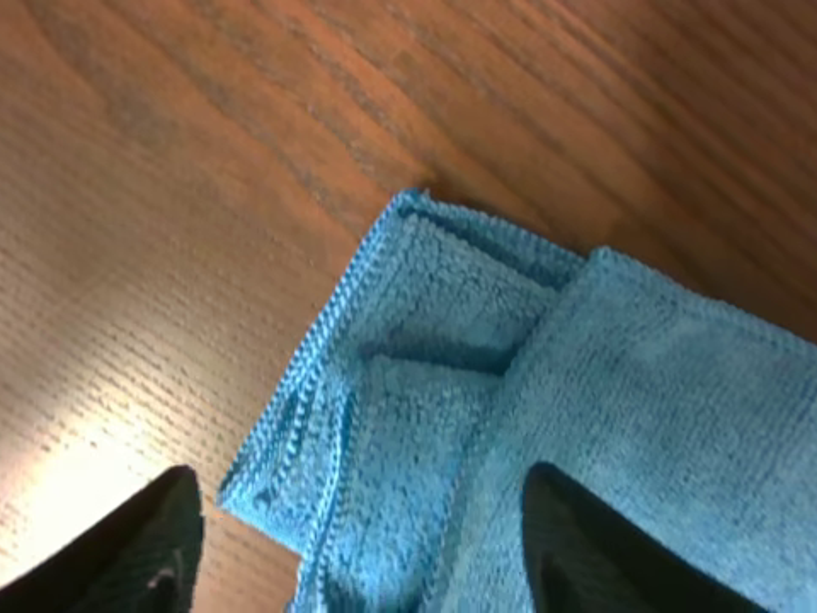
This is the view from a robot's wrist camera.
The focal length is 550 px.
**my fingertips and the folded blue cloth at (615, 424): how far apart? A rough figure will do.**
3 inches

